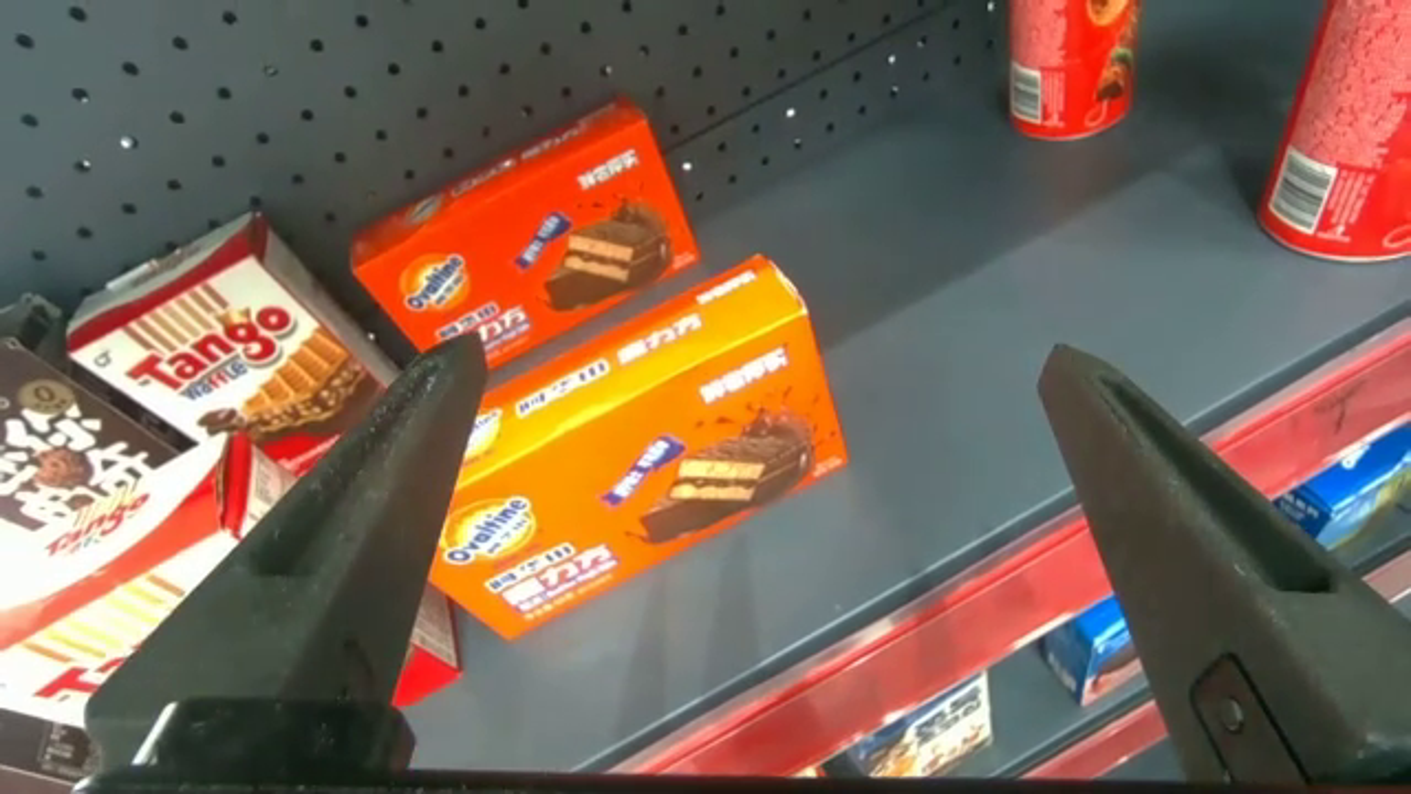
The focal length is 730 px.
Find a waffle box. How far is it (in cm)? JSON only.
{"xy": [212, 331], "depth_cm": 35.2}
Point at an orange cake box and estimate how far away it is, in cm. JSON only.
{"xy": [664, 431], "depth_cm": 26.9}
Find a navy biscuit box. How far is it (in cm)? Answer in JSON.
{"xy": [1330, 506], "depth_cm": 53.9}
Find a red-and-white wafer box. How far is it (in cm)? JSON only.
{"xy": [104, 570], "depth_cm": 22.3}
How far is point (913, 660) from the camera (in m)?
0.28
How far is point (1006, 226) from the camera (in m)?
0.40
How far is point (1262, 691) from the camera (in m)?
0.07
